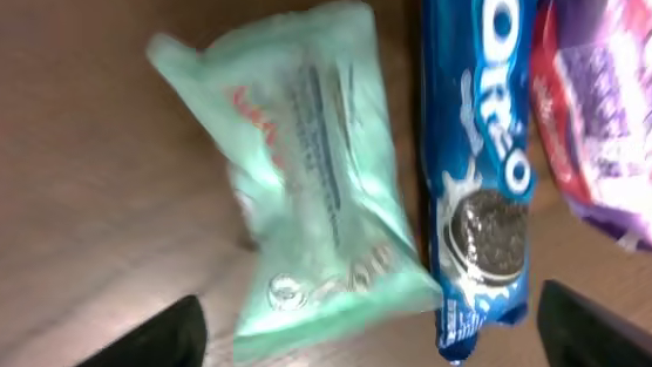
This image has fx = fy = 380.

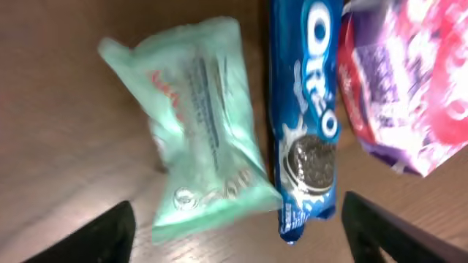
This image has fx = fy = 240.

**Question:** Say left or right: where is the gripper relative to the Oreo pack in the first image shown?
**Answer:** Left

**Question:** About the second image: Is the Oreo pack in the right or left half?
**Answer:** Right

